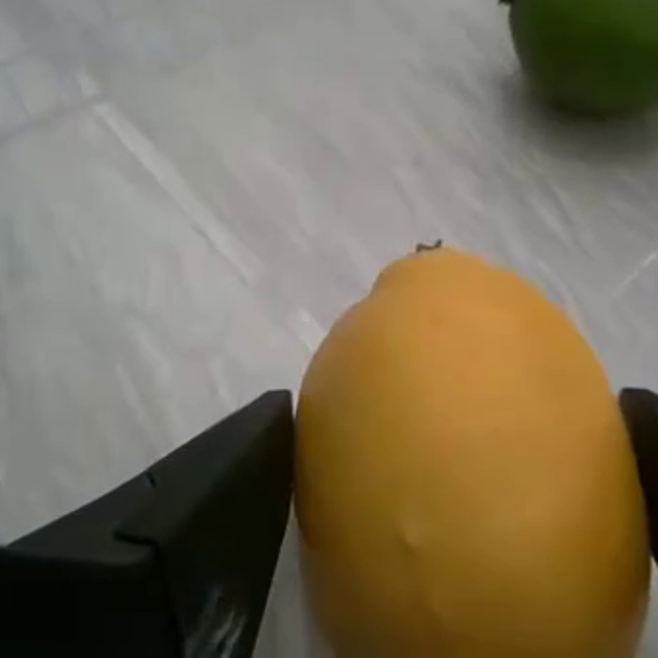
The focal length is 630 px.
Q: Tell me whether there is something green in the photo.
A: Yes, there is a round green object in the top right corner.
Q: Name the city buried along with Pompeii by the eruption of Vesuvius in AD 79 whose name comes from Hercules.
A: Herculaneum
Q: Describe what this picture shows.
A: A black gripper is around a yellow-orange fruit that looks like a lemon, above a pale grey streaked surface with a round green object in the top right corner.
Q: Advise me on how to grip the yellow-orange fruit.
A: Gently, by its sides, without squeezing hard.
